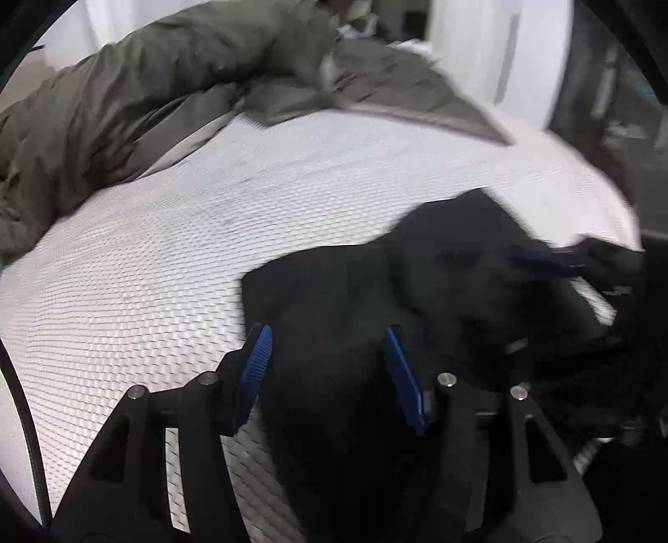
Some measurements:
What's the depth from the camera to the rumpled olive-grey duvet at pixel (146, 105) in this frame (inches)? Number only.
13.0

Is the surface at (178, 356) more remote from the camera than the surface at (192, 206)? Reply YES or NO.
NO.

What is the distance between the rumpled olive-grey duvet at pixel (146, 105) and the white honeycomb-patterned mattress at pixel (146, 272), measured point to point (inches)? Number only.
15.5

